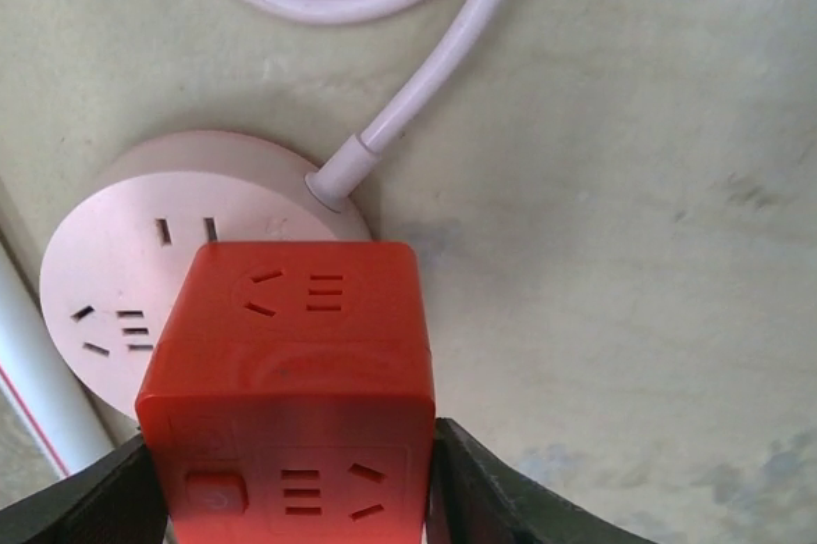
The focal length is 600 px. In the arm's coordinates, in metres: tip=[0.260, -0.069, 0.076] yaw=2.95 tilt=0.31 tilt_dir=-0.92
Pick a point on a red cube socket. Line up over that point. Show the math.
Red cube socket: at (287, 408)
Where the gripper would land: (307, 428)
Gap right in the picture ≈ 0.002 m
Gap up in the picture ≈ 0.027 m
Picture right, in the arm's axes = (cos(yaw), sin(yaw)) = (cos(2.95), sin(2.95)) = (-0.982, 0.190)
Picture up, in the arm's axes = (-sin(yaw), cos(yaw)) = (-0.190, -0.982)
Move = gap right × picture right + gap up × picture up = 0.002 × (-0.982, 0.190) + 0.027 × (-0.190, -0.982) = (-0.007, -0.026) m
Goal = tip + move = (0.260, -0.069) + (-0.007, -0.026) = (0.253, -0.095) m
Distance to move = √((-0.007)² + (-0.026)²) = 0.027 m
Lined up before the move (within 0.02 m)? 0.027 ≥ 0.02, so no
